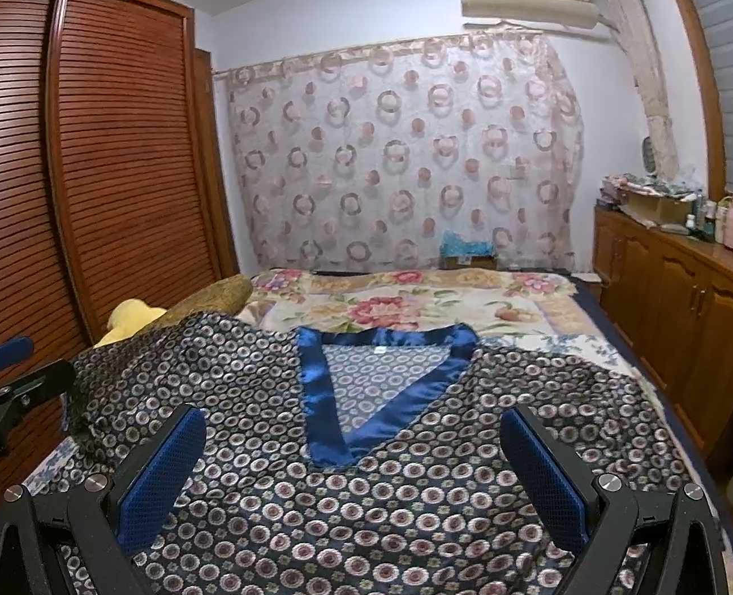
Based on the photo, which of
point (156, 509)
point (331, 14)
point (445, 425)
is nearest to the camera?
point (156, 509)

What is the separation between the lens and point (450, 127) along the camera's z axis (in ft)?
5.967

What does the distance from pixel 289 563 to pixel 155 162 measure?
4.226 ft

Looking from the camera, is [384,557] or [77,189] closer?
[384,557]

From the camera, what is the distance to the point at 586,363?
13.85 inches

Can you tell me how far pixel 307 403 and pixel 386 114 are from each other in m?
1.928

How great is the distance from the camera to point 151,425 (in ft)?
1.021

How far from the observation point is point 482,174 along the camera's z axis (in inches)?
73.43

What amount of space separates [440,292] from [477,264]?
637mm

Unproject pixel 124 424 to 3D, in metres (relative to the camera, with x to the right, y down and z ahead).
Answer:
(-0.262, 0.137, 0.298)

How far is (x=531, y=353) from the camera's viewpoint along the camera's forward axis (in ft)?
1.263

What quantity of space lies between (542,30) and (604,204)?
1.098 m

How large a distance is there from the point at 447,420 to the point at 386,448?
0.065m

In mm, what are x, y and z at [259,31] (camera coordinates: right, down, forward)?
(-702, -1796, 1788)

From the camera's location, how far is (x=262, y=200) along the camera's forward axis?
2.256 m

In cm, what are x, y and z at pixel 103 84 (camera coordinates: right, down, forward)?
(-82.1, -68.0, 71.8)

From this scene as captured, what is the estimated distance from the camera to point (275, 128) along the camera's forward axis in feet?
6.699

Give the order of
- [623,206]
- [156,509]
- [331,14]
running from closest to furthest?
[156,509], [623,206], [331,14]

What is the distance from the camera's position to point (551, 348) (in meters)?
0.389

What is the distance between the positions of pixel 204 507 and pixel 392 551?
0.505 ft

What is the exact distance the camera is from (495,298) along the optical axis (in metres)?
1.177

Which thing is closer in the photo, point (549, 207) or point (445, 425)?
point (445, 425)

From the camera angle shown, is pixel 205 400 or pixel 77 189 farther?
pixel 77 189
